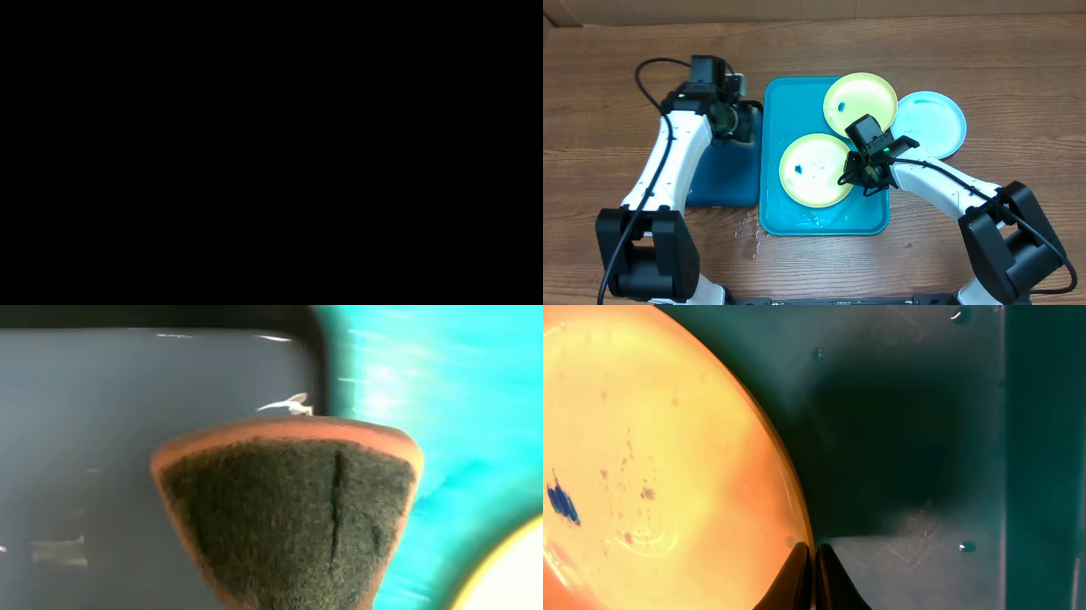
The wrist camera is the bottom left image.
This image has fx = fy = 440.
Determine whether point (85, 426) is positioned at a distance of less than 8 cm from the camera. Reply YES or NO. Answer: NO
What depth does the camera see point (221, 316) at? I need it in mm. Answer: approximately 191 mm
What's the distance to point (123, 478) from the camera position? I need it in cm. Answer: approximately 19.0 cm
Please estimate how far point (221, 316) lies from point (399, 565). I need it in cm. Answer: approximately 13.7 cm
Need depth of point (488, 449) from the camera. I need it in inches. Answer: approximately 8.0 in
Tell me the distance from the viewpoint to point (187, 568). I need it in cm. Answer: approximately 19.3 cm
